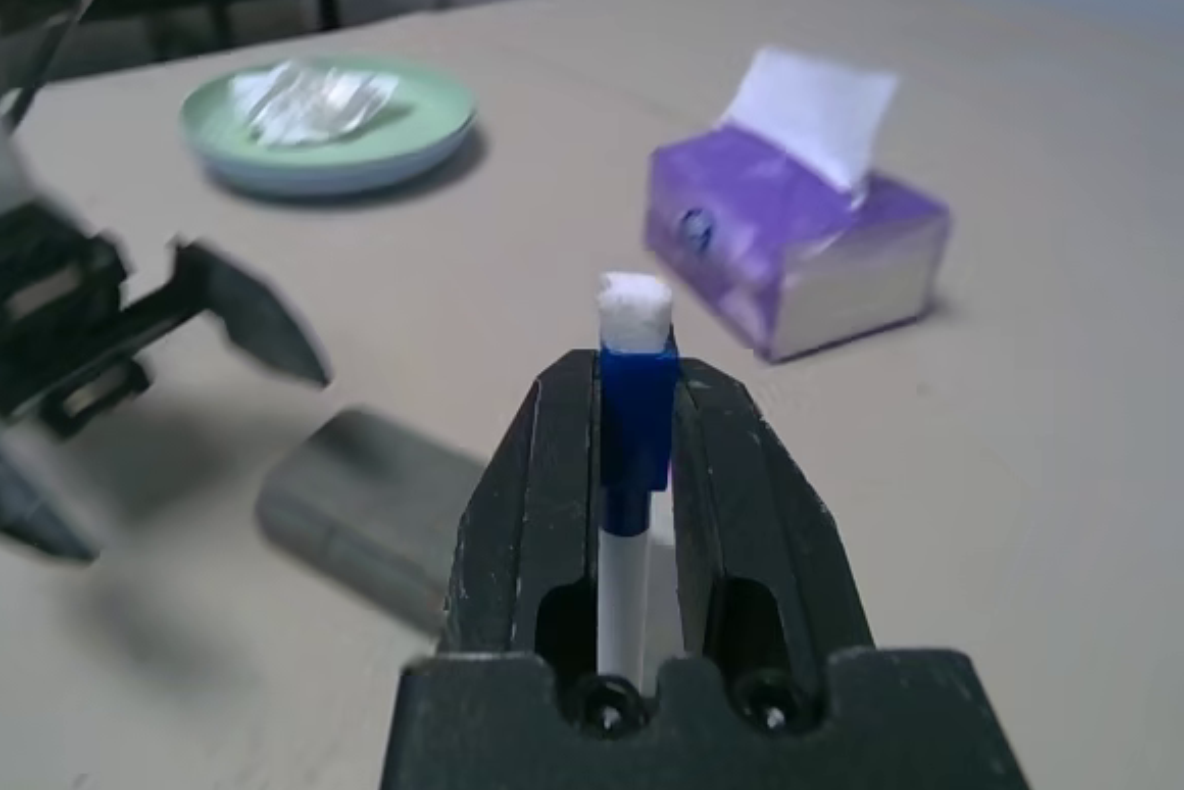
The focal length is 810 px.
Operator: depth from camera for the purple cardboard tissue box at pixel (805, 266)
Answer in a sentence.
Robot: I'd estimate 34.5 cm.
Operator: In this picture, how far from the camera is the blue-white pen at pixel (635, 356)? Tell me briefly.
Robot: 11.6 cm, roughly.
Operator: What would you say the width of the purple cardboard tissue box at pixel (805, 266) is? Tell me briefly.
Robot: roughly 8.5 cm
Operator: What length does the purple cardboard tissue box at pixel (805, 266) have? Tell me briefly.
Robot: Somewhere around 14.2 cm.
